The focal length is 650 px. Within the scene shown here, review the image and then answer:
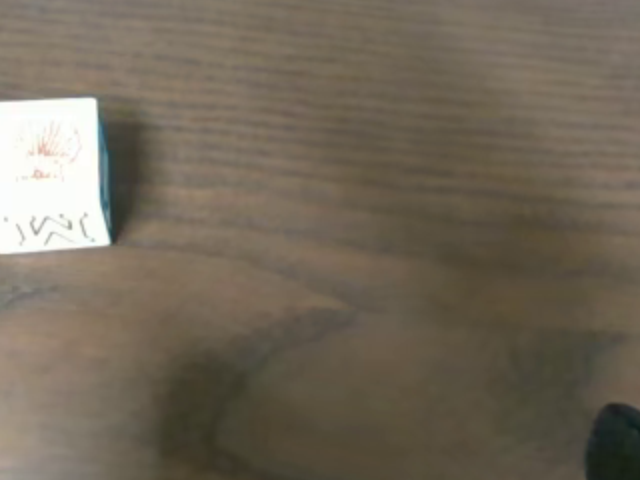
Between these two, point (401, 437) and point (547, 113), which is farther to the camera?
point (547, 113)

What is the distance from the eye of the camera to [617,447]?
3.57 inches

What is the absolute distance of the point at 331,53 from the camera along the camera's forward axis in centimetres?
20.9

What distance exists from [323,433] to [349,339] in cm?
2.5

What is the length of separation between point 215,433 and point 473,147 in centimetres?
11.5

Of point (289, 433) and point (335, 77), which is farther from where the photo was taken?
point (335, 77)

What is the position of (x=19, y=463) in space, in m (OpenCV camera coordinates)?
(-0.071, 0.052, 0.148)

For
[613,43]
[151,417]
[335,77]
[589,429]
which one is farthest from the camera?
[613,43]

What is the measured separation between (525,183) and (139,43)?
0.417 feet

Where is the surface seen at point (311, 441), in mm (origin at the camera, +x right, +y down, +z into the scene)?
(-3, 50, 163)

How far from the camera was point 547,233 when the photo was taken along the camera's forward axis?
0.652 ft

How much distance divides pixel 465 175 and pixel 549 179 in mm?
27

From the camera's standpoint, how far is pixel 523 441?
0.174 m

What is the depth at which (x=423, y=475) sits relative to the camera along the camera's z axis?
0.543 feet

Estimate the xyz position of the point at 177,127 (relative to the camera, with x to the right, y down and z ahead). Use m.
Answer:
(-0.043, -0.034, 0.189)

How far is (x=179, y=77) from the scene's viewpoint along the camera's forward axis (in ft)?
0.642

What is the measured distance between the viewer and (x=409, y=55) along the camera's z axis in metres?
0.215

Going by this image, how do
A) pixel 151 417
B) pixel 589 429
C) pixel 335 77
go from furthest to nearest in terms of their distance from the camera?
pixel 335 77 → pixel 589 429 → pixel 151 417

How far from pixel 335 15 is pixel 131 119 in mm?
78

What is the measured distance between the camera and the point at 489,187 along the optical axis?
0.201m

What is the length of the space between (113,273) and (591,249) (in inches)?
5.44

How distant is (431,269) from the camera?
7.36 inches
